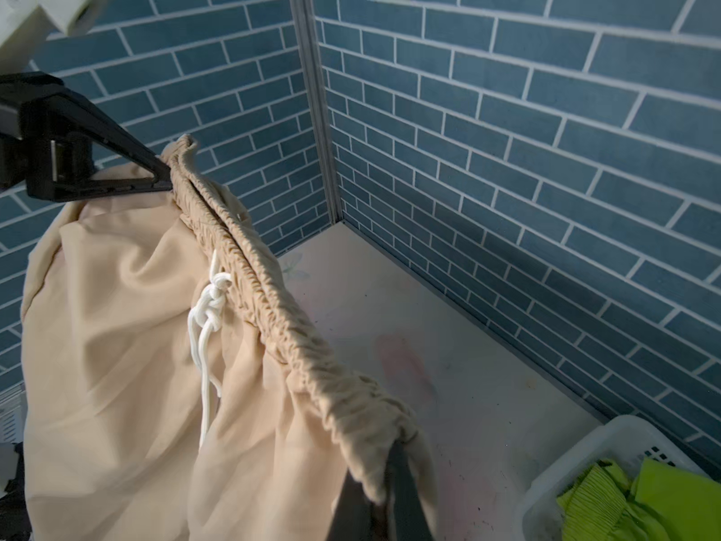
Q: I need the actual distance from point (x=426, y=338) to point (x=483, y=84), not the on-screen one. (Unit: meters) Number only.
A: 0.457
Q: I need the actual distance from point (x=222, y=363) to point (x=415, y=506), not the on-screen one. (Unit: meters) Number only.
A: 0.160
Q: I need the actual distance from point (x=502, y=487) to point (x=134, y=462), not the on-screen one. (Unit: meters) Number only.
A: 0.509
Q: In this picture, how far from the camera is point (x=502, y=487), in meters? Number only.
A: 0.476
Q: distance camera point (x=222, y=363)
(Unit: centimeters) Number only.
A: 19.2
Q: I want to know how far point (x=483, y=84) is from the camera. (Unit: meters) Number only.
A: 0.431
